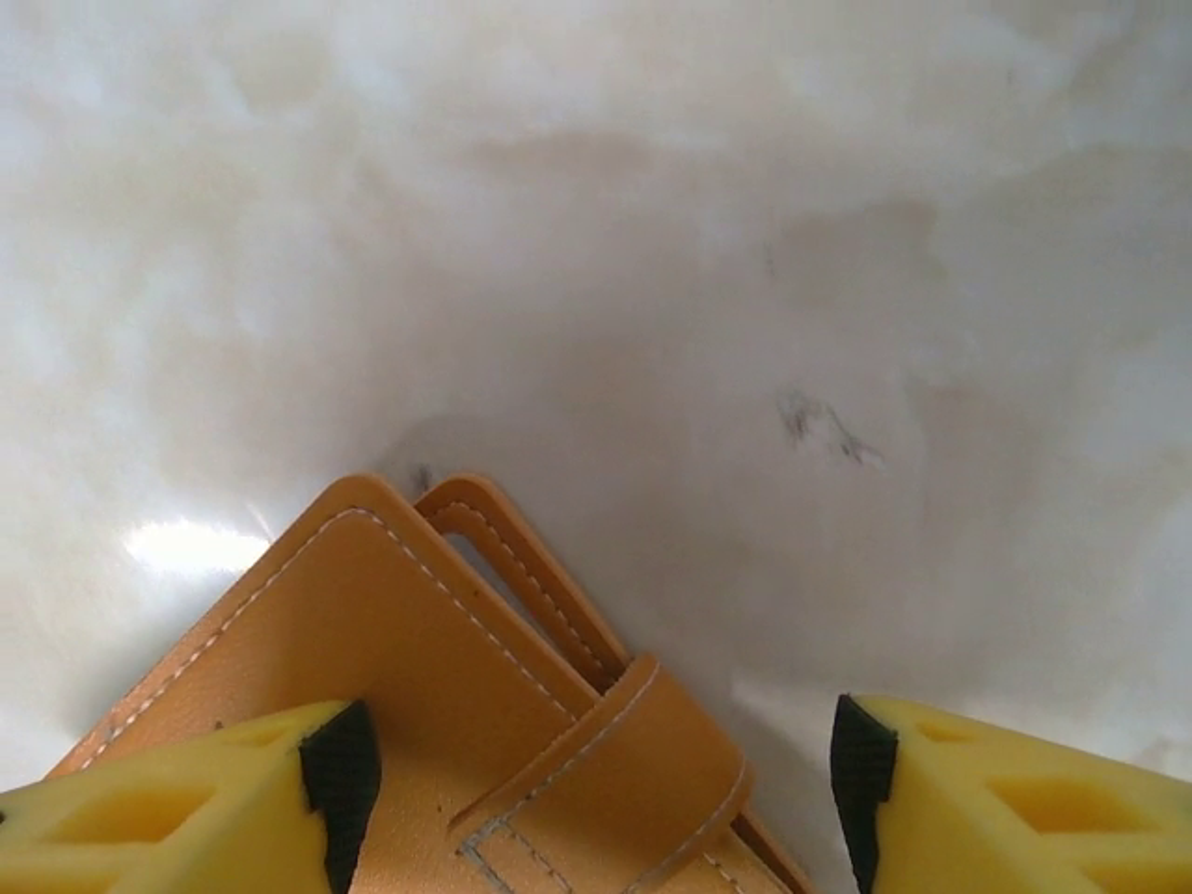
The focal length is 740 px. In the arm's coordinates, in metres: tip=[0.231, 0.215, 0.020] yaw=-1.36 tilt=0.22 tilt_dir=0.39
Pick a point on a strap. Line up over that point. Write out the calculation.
Strap: pixel (606, 747)
Spot straight below the gripper: (601, 731)
Gap right in the picture ≈ 0.001 m
Gap up in the picture ≈ -0.001 m
Picture right, in the arm's axes = (cos(yaw), sin(yaw)) = (cos(-1.36), sin(-1.36)) = (0.209, -0.978)
Picture up, in the arm's axes = (-sin(yaw), cos(yaw)) = (0.978, 0.209)
Move = gap right × picture right + gap up × picture up = 0.001 × (0.209, -0.978) + (-0.001) × (0.978, 0.209) = (-0.001, -0.001) m
Target = tip + move = (0.231, 0.215) + (-0.001, -0.001) = (0.230, 0.214) m
Distance to move = √((-0.001)² + (-0.001)²) = 0.001 m
Lined up before the move (within 0.02 m)? 0.001 < 0.02, so yes
